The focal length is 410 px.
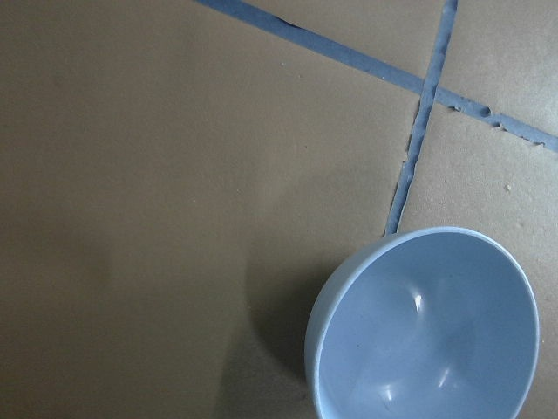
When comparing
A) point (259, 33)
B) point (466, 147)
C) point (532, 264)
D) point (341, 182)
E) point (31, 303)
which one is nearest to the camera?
point (31, 303)

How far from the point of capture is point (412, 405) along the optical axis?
243 mm

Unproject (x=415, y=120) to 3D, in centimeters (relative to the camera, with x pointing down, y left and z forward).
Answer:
(-5.7, -8.5, 25.3)

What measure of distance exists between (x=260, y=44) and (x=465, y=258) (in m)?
0.162

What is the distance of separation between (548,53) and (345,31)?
6.10 inches

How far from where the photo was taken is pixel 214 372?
0.228m

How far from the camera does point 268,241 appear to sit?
232 mm

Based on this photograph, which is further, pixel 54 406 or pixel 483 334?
pixel 483 334

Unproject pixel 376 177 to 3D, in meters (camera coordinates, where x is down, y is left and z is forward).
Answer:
(-0.021, -0.059, 0.248)

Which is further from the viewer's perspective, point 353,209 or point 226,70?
point 353,209

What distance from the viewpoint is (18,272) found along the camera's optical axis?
196 millimetres

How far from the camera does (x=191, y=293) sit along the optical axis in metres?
0.221

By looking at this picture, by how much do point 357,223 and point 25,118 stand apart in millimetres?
185

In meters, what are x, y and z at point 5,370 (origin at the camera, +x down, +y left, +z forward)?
(0.078, 0.135, 0.198)

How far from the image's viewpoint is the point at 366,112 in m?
0.243

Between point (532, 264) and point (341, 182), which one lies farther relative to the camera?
point (532, 264)

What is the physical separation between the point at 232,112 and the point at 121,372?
5.91 inches

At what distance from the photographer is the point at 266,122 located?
0.741 ft

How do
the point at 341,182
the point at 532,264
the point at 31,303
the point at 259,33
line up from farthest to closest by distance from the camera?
the point at 532,264
the point at 341,182
the point at 259,33
the point at 31,303

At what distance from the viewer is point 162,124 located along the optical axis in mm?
210

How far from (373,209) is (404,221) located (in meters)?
0.023

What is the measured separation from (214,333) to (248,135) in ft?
0.365

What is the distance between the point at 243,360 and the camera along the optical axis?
0.232m
